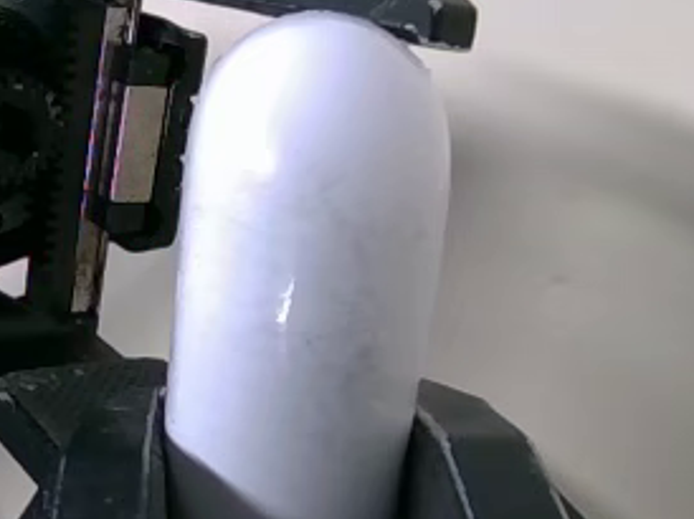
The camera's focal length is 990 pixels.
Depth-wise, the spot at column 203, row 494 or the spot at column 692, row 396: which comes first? the spot at column 203, row 494
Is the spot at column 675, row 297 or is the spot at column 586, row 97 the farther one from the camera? the spot at column 586, row 97
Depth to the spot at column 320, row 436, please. 7.5 cm
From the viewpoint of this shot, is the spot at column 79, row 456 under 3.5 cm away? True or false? false
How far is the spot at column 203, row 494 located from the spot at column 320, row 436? 1.0 cm
